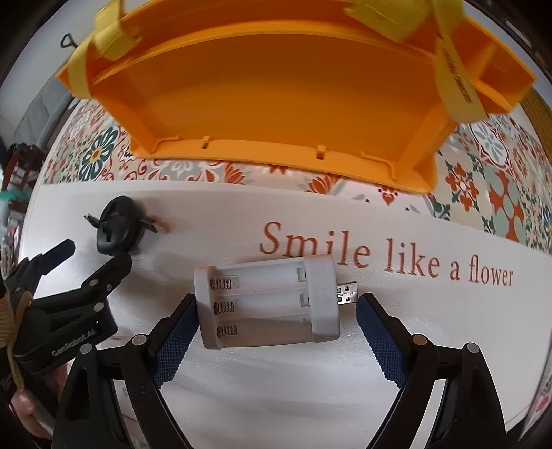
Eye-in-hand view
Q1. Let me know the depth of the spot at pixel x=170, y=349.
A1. 2.8in

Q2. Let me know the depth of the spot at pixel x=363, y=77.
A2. 2.9in

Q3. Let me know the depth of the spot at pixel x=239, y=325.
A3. 4.2in

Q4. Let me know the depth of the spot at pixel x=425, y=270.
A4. 5.4in

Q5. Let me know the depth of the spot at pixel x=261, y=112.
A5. 4.8in

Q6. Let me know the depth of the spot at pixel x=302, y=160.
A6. 5.9in

